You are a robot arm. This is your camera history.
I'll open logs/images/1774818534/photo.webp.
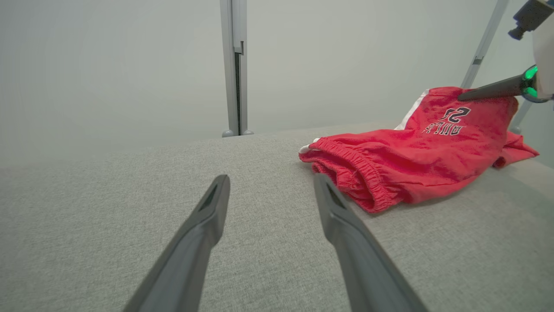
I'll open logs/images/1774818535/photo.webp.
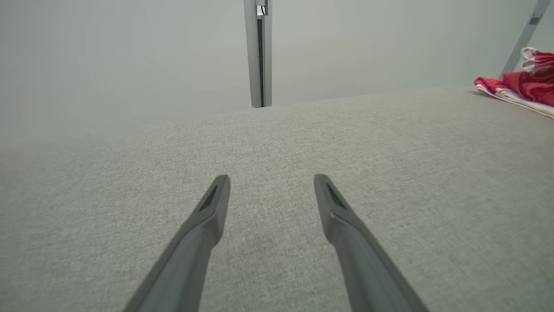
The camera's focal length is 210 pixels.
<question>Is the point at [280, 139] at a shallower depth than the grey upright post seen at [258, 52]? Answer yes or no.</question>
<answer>Yes</answer>
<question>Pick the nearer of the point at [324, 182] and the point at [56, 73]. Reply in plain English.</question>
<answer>Measured from the camera, the closer of the point at [324, 182] and the point at [56, 73] is the point at [324, 182].</answer>
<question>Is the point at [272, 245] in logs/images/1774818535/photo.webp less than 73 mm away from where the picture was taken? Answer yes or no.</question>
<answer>No</answer>
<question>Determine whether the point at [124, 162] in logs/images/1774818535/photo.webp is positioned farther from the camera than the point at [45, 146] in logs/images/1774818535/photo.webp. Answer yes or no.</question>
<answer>No</answer>
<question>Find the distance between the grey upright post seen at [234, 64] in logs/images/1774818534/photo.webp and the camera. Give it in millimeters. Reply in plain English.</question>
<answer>The grey upright post seen at [234, 64] in logs/images/1774818534/photo.webp sits 619 mm from the camera.</answer>
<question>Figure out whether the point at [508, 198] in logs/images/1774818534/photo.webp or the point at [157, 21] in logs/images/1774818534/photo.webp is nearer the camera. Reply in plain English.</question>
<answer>Looking at the point at [157, 21] in logs/images/1774818534/photo.webp and the point at [508, 198] in logs/images/1774818534/photo.webp, the camera sits closer to the point at [508, 198] in logs/images/1774818534/photo.webp.</answer>
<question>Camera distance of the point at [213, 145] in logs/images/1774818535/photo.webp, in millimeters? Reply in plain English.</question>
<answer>Looking through the camera, the point at [213, 145] in logs/images/1774818535/photo.webp is about 218 mm away.</answer>
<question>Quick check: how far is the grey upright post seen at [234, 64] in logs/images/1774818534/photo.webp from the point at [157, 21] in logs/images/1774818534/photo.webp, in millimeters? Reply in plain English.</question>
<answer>The segment joining the grey upright post seen at [234, 64] in logs/images/1774818534/photo.webp and the point at [157, 21] in logs/images/1774818534/photo.webp has a length of 210 mm.</answer>
